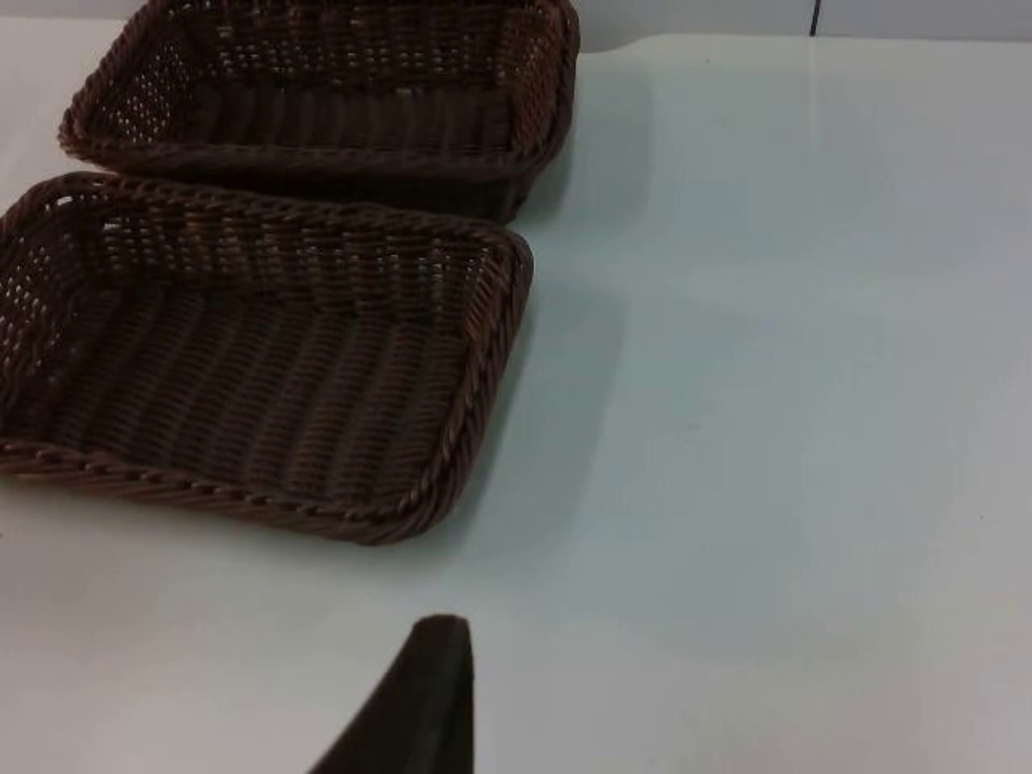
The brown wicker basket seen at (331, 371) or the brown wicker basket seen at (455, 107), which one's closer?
brown wicker basket seen at (331, 371)
